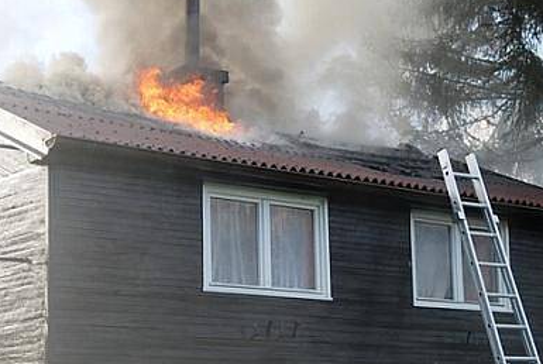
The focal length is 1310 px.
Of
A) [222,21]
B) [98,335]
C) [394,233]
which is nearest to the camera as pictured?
[98,335]

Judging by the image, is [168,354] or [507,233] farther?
[507,233]

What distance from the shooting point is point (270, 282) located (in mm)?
13704

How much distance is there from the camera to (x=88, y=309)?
12.4 metres

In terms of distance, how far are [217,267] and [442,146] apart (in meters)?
17.8

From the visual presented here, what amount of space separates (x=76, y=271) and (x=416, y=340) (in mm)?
4374

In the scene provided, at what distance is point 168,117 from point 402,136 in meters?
13.6

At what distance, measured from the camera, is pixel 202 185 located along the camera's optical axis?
13433 millimetres

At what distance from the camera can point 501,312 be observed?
50.9 ft

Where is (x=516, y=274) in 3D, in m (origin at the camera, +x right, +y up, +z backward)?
(3.00, -1.13, -16.07)

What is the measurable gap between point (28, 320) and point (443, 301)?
511 cm

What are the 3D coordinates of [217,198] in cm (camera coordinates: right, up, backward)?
(-55, -17, -1358)

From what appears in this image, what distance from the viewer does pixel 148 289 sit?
1280 cm

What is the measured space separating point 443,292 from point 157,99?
5.50 metres

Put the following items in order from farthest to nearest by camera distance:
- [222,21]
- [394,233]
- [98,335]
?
[222,21], [394,233], [98,335]

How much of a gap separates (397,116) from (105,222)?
18.6 metres

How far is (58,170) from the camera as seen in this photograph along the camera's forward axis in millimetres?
12537

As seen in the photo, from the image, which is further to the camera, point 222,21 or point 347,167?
point 222,21

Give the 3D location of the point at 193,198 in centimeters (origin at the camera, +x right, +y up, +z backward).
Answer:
(-79, -17, -1335)

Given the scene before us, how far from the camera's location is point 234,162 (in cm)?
1321

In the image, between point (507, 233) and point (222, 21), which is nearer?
point (507, 233)

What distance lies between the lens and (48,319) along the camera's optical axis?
479 inches

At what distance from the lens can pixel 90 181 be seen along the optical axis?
12699 mm
